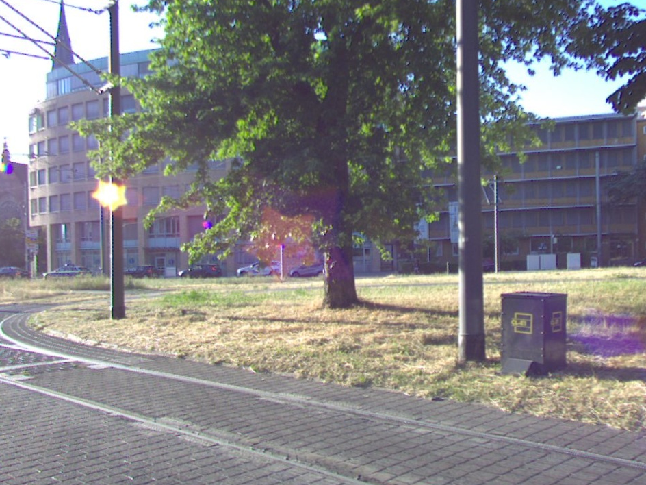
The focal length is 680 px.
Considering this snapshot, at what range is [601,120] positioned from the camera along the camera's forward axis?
73.2m

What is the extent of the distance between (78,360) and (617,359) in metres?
7.75

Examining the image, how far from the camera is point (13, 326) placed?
17260 mm

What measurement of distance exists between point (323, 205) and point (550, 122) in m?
7.21

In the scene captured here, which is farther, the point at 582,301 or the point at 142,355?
the point at 582,301

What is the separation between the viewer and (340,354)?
9185mm

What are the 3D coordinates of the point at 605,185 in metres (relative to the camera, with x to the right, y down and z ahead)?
(29.85, -5.77, 70.81)

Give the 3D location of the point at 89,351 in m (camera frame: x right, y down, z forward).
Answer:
(-3.94, 1.79, 11.72)

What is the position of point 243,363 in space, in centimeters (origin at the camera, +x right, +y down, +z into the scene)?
(-105, 158, 920)

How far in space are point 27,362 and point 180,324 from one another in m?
3.25

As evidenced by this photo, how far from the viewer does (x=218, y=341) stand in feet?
36.0

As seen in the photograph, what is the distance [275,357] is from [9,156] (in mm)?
21711

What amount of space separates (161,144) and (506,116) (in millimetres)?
8556

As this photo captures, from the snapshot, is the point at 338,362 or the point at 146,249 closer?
the point at 338,362

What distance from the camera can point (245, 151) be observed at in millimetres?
14609

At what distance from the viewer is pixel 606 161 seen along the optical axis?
244 feet

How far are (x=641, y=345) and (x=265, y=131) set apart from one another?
8212mm

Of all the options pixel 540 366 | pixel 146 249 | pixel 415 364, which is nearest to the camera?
pixel 540 366

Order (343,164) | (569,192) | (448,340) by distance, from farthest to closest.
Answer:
1. (569,192)
2. (343,164)
3. (448,340)

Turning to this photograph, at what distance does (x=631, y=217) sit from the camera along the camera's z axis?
7306cm

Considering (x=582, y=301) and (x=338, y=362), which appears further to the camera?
(x=582, y=301)

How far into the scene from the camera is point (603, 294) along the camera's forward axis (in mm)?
15044

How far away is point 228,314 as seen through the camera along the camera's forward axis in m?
14.5
